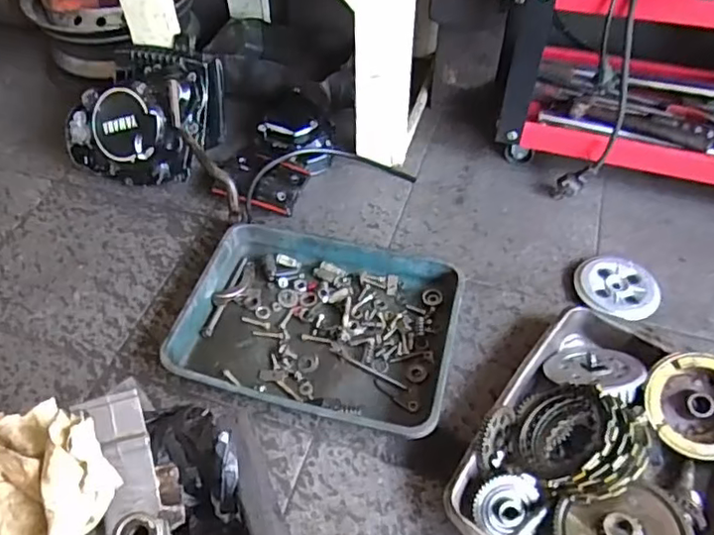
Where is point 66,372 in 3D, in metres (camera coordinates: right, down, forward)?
(-0.388, 0.140, 0.777)

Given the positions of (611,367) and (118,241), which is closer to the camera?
(611,367)

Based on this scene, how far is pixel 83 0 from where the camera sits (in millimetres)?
1095

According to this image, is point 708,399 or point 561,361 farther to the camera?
point 561,361

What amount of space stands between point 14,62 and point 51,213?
1.765 feet

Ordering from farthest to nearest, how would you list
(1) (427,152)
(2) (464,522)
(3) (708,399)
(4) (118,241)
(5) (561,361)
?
(1) (427,152) → (4) (118,241) → (5) (561,361) → (3) (708,399) → (2) (464,522)

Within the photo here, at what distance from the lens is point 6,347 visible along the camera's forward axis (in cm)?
79.9

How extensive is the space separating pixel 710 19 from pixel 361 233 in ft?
1.84

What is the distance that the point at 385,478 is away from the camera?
2.289 ft

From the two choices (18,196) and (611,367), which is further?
(18,196)

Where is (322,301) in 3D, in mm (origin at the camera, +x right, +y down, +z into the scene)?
(-49, 48, 839)

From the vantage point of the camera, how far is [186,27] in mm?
1244

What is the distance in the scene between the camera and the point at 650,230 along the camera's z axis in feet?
3.11

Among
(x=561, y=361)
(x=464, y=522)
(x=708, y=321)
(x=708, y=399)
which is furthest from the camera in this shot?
(x=708, y=321)

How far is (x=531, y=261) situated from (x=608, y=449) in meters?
0.35

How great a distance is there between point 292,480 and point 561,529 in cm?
29.1

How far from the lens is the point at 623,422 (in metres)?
0.63

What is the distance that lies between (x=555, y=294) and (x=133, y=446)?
62.7 centimetres

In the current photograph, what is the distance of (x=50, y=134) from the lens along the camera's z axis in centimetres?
111.5

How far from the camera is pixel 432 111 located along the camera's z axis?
113.0 cm

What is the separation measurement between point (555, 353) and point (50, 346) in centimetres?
67.7

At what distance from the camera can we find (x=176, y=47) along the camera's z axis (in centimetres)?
97.3

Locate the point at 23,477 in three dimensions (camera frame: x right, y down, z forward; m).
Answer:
(-0.214, 0.135, 0.371)
